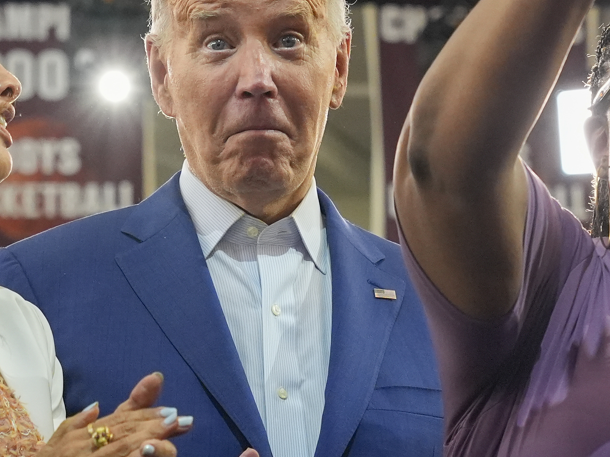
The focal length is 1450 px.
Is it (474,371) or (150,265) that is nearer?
(474,371)

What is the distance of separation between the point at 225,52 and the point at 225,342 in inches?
21.1

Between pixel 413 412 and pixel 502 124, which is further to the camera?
pixel 413 412

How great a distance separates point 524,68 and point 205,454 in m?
0.90

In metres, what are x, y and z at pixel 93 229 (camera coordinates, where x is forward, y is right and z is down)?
(2.28, -0.33, 0.00)

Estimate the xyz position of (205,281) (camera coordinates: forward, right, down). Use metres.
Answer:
(2.18, -0.15, 0.08)

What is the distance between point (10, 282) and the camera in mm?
2196

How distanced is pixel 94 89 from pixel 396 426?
16.6ft

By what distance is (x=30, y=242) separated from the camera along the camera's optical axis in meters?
2.27

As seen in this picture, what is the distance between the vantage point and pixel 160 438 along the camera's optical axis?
155 centimetres

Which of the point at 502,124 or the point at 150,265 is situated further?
the point at 150,265

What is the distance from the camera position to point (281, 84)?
234cm

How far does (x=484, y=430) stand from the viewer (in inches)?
59.1

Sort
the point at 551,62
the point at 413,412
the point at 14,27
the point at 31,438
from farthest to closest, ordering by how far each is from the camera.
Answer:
the point at 14,27
the point at 413,412
the point at 31,438
the point at 551,62

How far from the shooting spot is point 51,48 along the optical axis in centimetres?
701

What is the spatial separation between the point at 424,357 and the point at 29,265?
24.5 inches

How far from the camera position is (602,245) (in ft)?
5.49

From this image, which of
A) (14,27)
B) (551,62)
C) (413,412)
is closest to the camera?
(551,62)

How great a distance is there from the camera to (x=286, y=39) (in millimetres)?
2384

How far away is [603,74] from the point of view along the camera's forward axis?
1760mm

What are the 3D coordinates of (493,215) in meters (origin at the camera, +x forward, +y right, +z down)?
(1.39, 0.18, -0.01)

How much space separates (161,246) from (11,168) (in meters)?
0.26

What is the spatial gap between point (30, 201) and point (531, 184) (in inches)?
218
